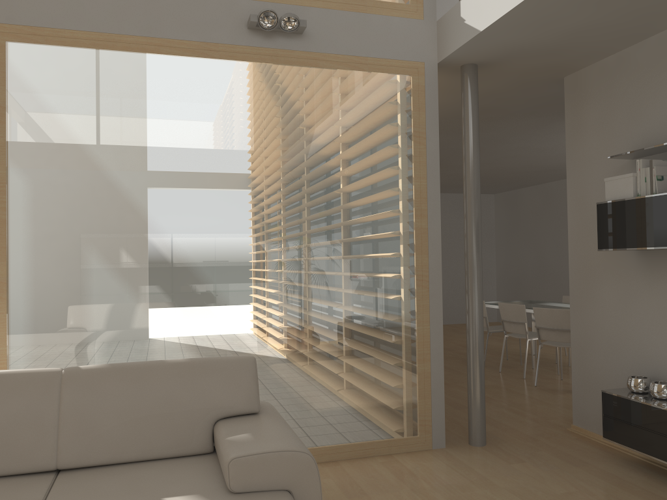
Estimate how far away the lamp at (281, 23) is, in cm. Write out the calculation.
Edges: (248, 18), (306, 25)
True size ≈ 37.0 cm
Size in pixels = √((306 - 248)² + (25 - 18)²) = 58 px
Focal length ≈ 580 px
Distance from the camera = focal length × true size / size in pixels = 580 × 37.0 / 58 = 370.0 cm
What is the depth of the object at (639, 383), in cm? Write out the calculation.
Edges: (627, 383), (650, 383)
True size ≈ 14.5 cm
Size in pixels = 650 - 627 = 23 px
Distance from the camera = focal length × true size / size in pixels = 580 × 14.5 / 23 = 365.7 cm
